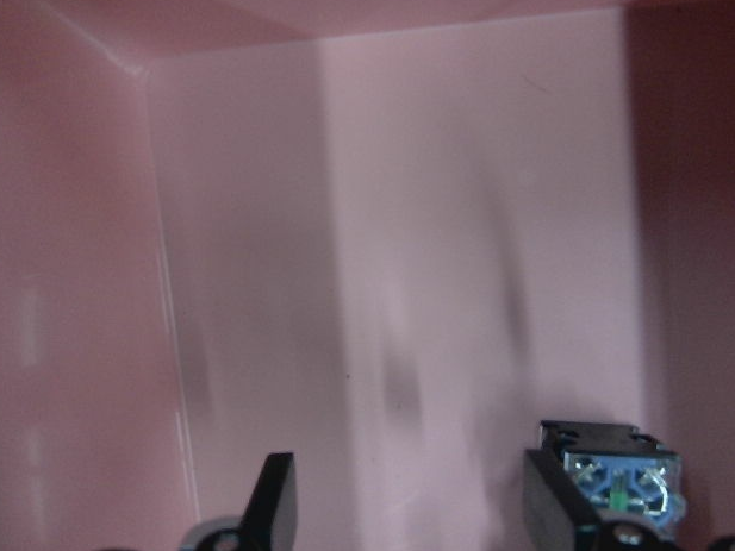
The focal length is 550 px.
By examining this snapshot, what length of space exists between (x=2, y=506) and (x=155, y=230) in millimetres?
96

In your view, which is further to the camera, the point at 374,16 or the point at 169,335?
the point at 169,335

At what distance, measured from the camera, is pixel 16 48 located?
126 mm

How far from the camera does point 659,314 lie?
18.1cm

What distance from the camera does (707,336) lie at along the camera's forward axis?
0.591ft

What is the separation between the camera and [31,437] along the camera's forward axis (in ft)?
0.404

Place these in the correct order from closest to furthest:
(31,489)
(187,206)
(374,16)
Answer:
(31,489) → (374,16) → (187,206)

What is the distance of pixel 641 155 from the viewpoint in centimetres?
17.7

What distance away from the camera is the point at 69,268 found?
14.1 cm

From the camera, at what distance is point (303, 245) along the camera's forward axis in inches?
7.29

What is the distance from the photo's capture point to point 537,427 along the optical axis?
7.32 inches

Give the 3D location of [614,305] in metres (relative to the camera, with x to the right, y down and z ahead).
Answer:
(0.081, 0.010, 0.181)

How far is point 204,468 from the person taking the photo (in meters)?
0.194

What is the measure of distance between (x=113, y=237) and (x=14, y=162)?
4.3 cm

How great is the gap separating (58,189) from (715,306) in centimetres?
19.7

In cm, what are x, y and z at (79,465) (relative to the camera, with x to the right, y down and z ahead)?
(-7.3, 4.8, 14.0)

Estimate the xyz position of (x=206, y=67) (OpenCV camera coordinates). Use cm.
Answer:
(-5.3, -6.8, 18.2)

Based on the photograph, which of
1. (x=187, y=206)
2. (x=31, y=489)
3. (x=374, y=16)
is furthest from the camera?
(x=187, y=206)

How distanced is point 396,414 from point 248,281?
0.222 ft

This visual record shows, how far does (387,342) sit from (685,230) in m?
0.103

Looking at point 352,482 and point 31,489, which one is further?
point 352,482

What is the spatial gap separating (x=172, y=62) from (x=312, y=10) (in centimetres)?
5.4
